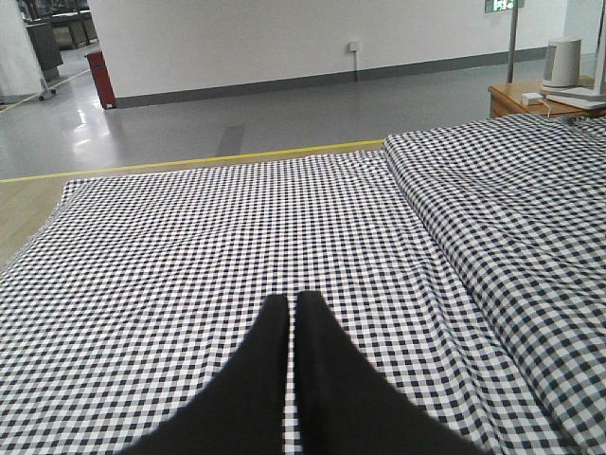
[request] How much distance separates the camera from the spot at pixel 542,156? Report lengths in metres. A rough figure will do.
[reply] about 1.09 metres
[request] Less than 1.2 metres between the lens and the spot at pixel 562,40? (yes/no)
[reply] no
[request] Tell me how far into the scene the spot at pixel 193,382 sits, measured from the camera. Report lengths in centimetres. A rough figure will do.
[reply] about 71 centimetres
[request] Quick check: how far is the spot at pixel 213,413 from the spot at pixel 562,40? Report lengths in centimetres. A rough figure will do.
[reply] about 206 centimetres
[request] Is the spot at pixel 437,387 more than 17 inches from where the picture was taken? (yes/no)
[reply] yes
